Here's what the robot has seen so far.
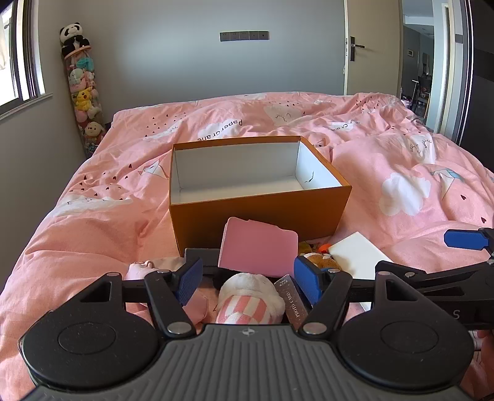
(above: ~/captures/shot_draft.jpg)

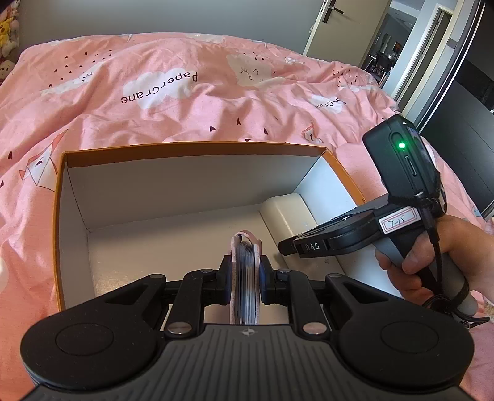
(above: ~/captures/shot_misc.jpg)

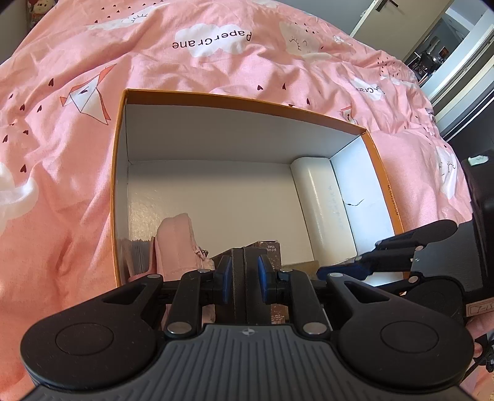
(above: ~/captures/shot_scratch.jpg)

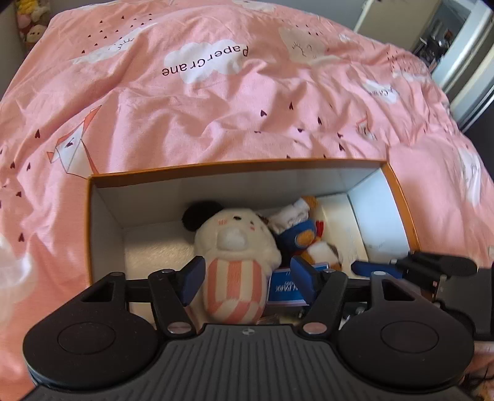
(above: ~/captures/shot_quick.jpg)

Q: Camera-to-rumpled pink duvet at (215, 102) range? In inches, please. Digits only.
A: 14.0
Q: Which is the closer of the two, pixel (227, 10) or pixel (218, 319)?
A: pixel (218, 319)
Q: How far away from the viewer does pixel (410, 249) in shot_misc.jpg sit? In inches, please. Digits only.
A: 6.2
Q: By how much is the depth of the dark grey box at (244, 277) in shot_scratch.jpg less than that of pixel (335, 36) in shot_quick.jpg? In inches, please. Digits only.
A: 18.6
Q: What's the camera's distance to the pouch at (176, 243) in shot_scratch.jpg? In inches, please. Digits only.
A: 6.4
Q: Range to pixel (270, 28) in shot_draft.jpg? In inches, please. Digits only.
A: 49.9
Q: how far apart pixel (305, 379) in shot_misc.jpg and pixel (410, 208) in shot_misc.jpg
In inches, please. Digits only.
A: 6.2
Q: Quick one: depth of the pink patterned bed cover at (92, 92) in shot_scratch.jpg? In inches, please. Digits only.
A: 9.9
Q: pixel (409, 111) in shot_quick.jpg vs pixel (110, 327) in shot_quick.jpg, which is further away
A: pixel (409, 111) in shot_quick.jpg
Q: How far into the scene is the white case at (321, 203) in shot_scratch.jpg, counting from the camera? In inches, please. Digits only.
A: 11.6
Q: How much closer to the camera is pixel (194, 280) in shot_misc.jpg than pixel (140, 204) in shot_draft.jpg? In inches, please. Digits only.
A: 12.4
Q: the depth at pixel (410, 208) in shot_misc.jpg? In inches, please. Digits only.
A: 5.7
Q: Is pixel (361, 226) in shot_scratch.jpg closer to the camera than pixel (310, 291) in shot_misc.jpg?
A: no
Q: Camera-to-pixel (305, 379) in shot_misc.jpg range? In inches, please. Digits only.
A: 1.6
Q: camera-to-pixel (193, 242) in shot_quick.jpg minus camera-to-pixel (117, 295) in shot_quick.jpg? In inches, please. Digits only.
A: 6.9
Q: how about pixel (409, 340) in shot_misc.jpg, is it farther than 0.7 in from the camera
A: yes
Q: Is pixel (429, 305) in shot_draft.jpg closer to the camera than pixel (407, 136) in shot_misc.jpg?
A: yes
